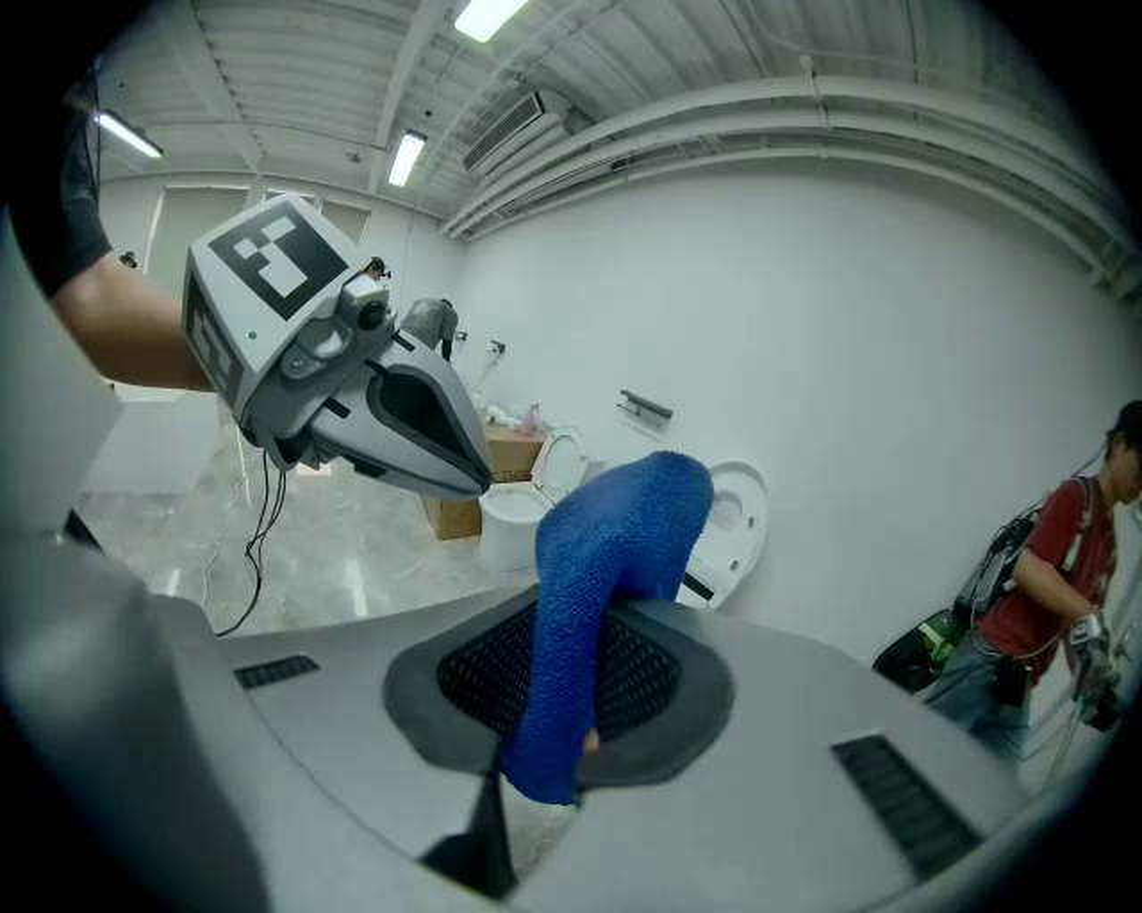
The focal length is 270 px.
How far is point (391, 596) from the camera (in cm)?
101.4
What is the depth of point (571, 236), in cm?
193.6
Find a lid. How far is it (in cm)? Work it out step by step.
Location: (564, 457)
Edges: (546, 494), (577, 432)
Size in pixels = √((577 - 546)² + (494 - 432)²) = 69 px
True size ≈ 40.8 cm
Depth = focal length × true size / size in pixels = 270 × 40.8 / 69 = 159.7 cm
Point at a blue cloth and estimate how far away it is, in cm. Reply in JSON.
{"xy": [625, 534], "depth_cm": 8.5}
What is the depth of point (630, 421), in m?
1.519
